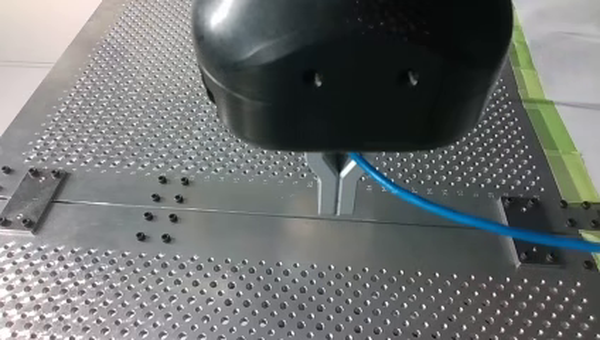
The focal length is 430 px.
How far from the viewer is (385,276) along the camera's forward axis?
48.9cm

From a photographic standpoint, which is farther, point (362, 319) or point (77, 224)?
point (77, 224)

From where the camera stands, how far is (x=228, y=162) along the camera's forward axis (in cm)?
60.0

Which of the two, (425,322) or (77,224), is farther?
(77,224)

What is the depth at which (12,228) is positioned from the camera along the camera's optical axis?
51.7cm

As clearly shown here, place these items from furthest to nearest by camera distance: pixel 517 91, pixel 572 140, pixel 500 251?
1. pixel 517 91
2. pixel 572 140
3. pixel 500 251

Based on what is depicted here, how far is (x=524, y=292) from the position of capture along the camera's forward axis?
1.577 ft

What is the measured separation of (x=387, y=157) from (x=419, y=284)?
19.7 centimetres

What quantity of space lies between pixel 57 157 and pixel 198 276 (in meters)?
0.288

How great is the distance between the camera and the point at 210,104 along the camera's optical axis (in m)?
0.680

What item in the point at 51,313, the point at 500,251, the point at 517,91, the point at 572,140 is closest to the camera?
the point at 51,313

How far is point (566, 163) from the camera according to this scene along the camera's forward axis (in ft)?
2.004

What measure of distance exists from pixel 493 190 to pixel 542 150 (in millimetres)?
120

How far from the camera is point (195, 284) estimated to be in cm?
48.3

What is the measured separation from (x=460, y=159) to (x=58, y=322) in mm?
535

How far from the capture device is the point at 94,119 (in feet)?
2.137

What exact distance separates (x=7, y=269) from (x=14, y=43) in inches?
21.91

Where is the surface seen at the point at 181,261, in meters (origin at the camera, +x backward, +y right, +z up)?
(-0.497, -0.142, -0.090)

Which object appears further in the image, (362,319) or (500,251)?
(500,251)

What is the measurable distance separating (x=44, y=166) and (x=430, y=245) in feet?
1.705

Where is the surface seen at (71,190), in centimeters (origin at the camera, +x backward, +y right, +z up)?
(-56.1, -30.3, -0.9)

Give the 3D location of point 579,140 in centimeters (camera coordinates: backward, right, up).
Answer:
(-64.1, 40.8, 6.3)

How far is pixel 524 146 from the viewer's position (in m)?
0.631
